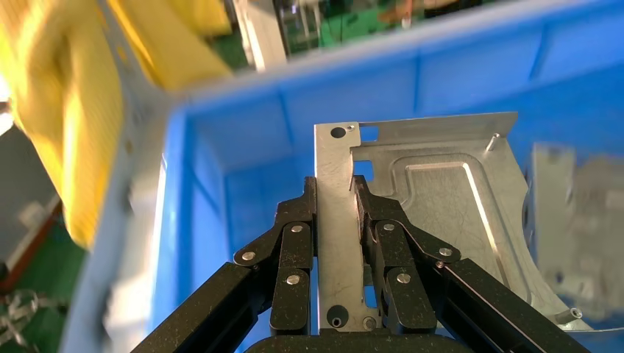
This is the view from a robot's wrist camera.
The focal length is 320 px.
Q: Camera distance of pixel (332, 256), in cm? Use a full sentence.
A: Measured from the camera, pixel (332, 256) is 13.9 cm away.
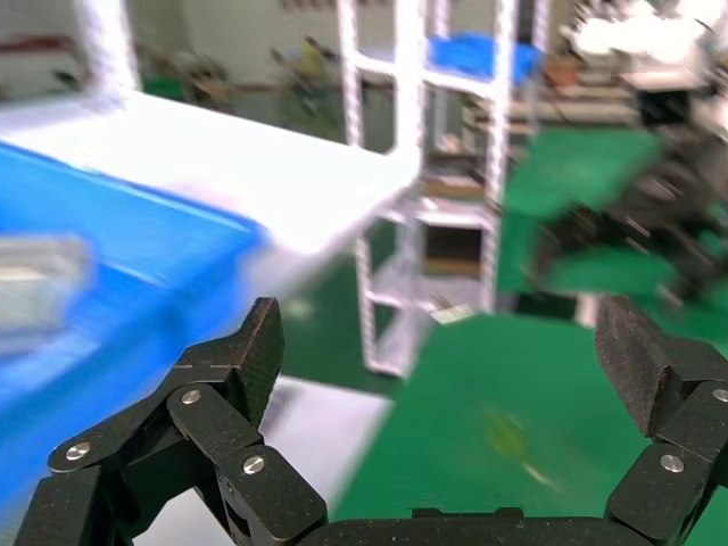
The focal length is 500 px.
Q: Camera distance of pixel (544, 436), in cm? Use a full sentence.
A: Measured from the camera, pixel (544, 436) is 57.3 cm away.
